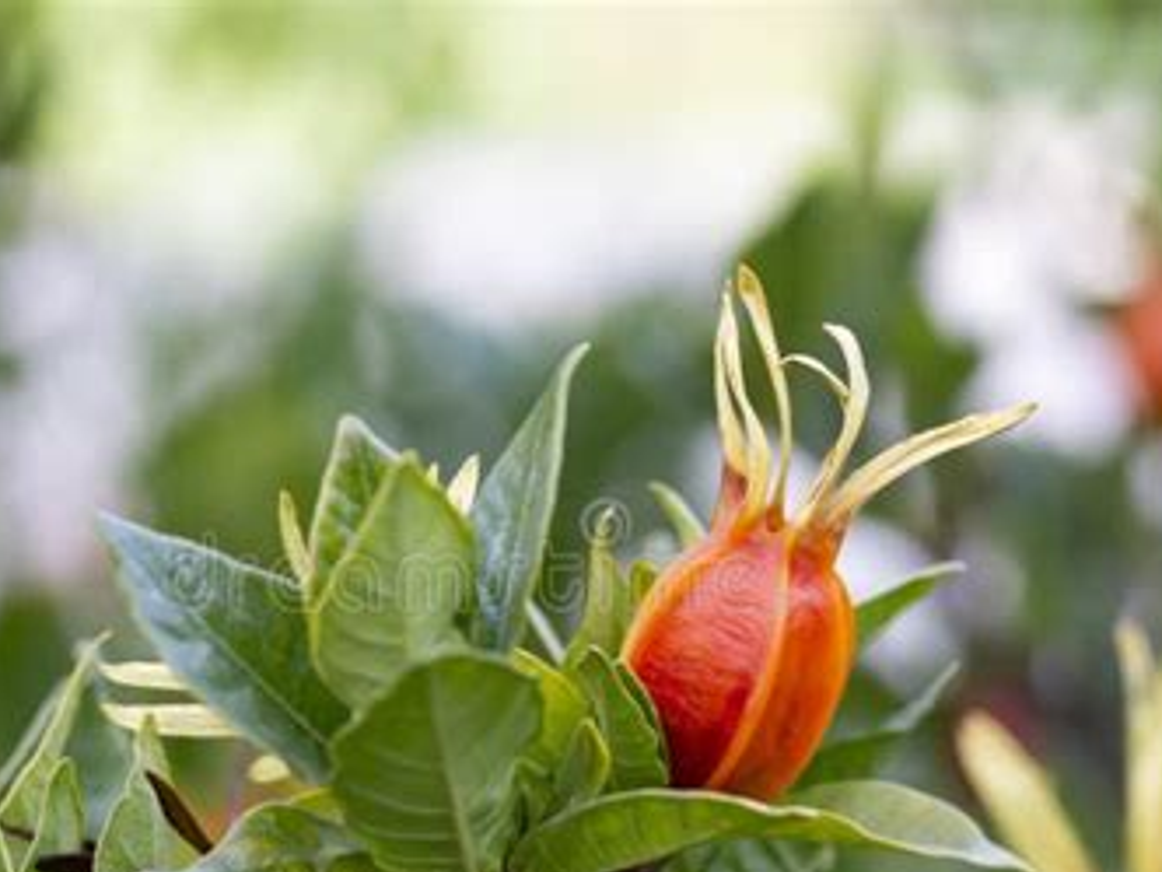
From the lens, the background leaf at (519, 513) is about 379mm away.
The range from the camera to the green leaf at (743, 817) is 364mm.
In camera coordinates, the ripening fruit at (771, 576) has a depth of 376mm.
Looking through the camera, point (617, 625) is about 391mm away.
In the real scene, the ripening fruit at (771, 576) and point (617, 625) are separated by 21mm, point to point.
